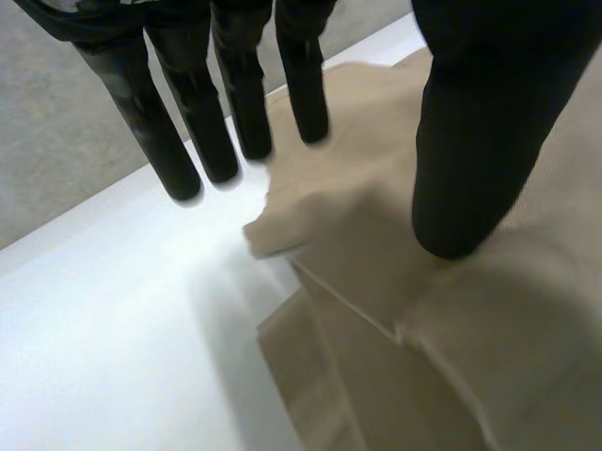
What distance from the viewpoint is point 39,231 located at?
56.9 centimetres

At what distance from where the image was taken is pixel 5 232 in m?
0.57

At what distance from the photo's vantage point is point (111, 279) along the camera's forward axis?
0.32 m

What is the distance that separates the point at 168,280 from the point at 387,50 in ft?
1.57

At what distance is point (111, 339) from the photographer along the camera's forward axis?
25.3cm

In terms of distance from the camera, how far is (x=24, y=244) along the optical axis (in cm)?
54.1

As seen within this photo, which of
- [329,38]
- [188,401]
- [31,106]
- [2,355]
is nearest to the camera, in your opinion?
[188,401]

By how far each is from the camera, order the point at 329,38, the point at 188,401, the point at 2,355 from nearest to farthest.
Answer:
the point at 188,401, the point at 2,355, the point at 329,38

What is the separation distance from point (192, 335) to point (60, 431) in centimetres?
8.8

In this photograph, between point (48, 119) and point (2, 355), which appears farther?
point (48, 119)

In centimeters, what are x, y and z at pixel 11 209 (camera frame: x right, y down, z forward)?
(-44.9, -2.9, 56.6)

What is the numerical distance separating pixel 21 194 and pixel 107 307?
41.0cm

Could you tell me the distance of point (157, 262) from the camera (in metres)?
0.31

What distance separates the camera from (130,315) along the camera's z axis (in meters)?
0.27

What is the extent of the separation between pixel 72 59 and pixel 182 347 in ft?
1.70

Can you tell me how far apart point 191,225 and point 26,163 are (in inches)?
15.34

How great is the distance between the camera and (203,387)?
7.57 inches

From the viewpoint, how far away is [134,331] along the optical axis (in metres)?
0.25

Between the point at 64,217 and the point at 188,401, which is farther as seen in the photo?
the point at 64,217

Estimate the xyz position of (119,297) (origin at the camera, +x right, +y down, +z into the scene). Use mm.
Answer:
(-145, 55, 293)

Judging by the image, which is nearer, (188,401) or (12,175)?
(188,401)

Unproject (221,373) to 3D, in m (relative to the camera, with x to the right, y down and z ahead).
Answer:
(-0.042, 0.077, 0.194)

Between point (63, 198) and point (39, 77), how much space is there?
0.18m
